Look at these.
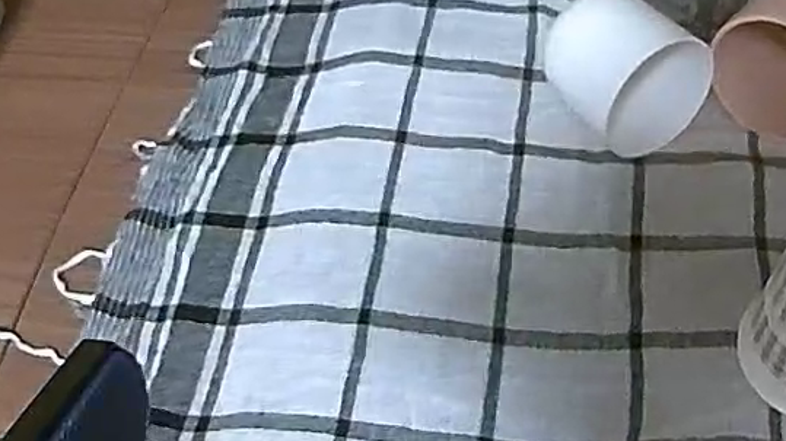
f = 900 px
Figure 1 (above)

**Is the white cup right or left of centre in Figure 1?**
right

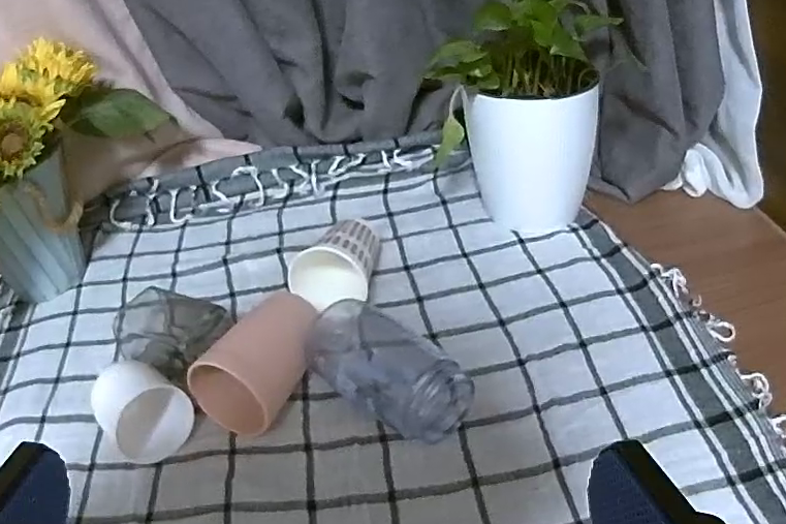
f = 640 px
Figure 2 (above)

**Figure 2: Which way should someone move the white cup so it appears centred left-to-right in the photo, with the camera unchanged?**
right

